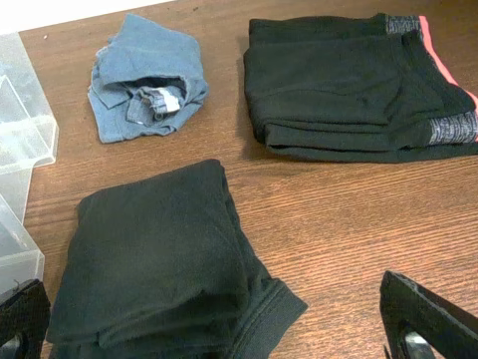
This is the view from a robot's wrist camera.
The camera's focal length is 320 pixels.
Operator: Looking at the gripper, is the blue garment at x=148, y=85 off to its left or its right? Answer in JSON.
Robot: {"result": "left"}
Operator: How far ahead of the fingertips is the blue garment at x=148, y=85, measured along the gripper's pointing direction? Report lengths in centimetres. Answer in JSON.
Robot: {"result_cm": 25.7}
